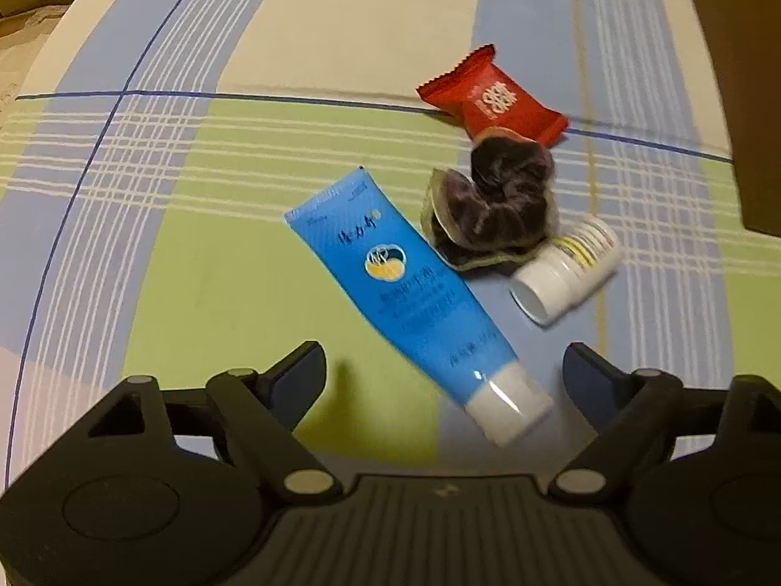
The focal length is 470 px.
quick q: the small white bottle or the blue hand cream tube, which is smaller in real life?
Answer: The small white bottle.
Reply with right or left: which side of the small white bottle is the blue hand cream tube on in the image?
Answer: Left.
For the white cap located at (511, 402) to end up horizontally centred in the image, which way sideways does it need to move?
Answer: Left.
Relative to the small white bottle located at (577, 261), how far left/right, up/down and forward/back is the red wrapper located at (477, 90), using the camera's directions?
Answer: Left: 3.8 centimeters, up: 8.3 centimeters and forward: 3.8 centimeters.
